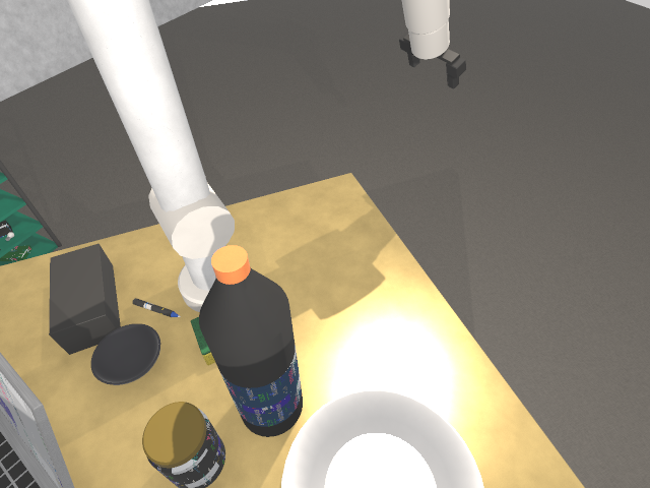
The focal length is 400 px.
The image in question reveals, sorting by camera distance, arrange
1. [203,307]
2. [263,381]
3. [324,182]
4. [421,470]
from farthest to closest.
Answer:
[324,182], [421,470], [263,381], [203,307]

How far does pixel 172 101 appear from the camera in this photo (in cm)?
43.6

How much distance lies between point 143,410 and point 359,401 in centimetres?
30.0

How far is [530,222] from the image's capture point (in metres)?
1.941

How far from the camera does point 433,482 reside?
49.1 cm

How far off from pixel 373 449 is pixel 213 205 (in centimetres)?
37.8

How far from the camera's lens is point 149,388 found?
1.907 ft

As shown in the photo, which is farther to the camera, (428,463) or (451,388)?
(451,388)

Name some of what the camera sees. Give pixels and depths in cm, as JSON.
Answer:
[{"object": "bowl", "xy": [126, 354], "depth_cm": 61.5}, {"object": "bottle", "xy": [253, 343], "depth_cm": 36.3}, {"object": "jar", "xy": [184, 445], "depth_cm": 42.3}, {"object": "box", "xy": [82, 299], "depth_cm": 61.5}]

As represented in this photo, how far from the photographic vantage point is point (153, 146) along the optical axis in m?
0.455

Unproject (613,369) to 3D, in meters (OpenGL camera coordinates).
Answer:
(1.026, -0.445, -1.429)

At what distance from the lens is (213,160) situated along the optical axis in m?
2.328

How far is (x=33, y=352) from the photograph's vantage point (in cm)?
62.4

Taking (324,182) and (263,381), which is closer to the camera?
(263,381)

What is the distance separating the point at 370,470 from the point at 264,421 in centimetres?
14.6

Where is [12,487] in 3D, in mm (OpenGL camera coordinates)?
(-378, -294, -487)

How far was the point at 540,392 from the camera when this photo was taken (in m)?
1.376

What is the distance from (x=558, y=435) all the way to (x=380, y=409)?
1.070 meters
